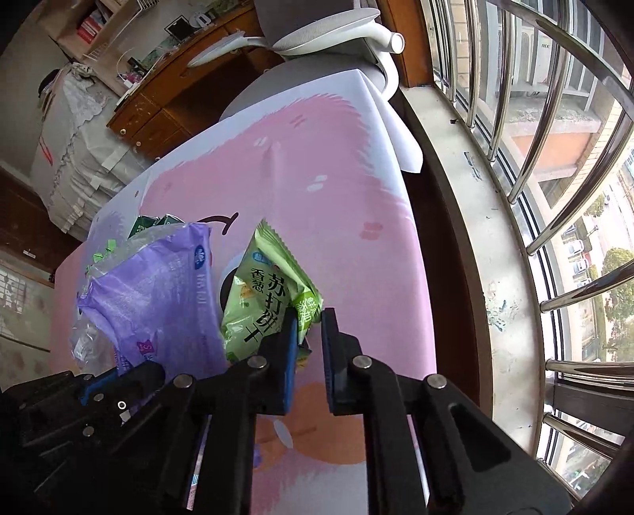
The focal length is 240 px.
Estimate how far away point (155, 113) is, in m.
0.927
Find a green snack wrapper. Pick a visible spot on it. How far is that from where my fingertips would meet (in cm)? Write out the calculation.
Where the fingertips would meet: pixel (311, 316), depth ~ 12.9 cm
Green snack wrapper: pixel (269, 281), depth ~ 11.7 cm
Ahead = object depth - fingertip depth = 11.7 - 12.9 = -1.2 cm
Right of the fingertips ~ -2.0 cm
Down from the fingertips ~ -2.1 cm
Total distance = sqrt(ahead**2 + right**2 + down**2) = sqrt((-1.2)**2 + (-2.0)**2 + (-2.1)**2) = 3.1 cm
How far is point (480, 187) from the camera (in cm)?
46.4
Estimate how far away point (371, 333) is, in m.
0.129
